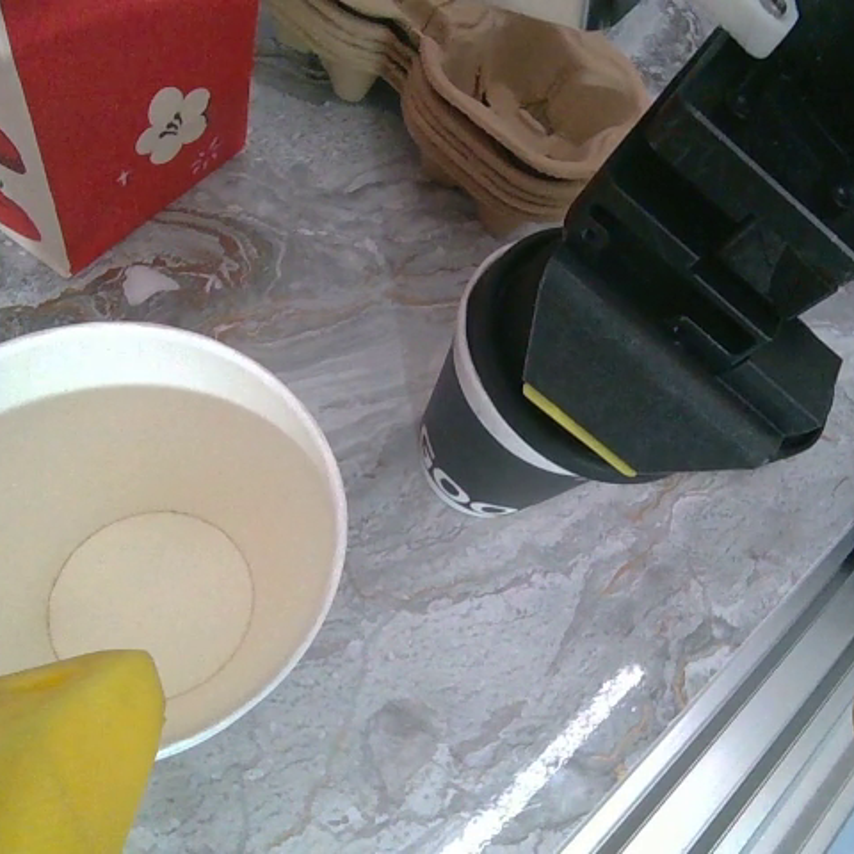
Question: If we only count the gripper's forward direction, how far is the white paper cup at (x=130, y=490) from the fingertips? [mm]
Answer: Approximately 112mm.

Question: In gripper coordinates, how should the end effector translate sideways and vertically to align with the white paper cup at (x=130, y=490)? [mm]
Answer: The gripper should go 114mm left and 36mm down.

